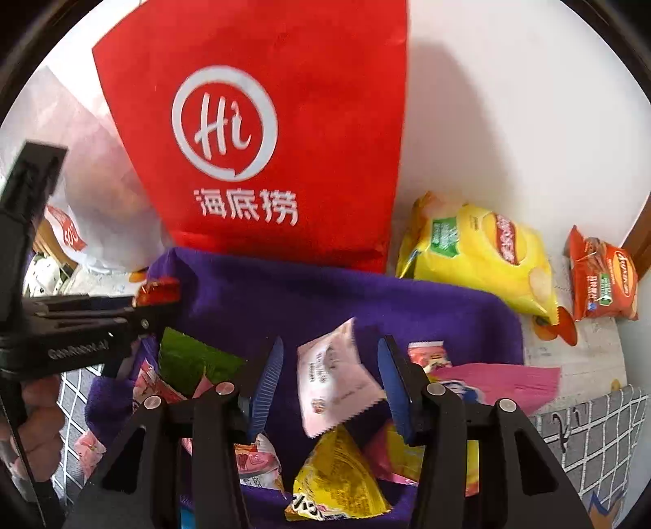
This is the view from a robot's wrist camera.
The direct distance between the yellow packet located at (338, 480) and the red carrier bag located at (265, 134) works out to 19 centimeters.
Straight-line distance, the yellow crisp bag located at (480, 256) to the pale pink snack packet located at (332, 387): 16 centimeters.
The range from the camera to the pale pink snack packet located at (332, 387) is 14 centimeters.
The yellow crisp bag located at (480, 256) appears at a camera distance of 19 centimeters.
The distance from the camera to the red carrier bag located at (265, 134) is 13 centimeters.
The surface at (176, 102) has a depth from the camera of 11 centimeters.
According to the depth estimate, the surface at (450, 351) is 18 centimeters from the camera.
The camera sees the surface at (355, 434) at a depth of 15 centimeters.
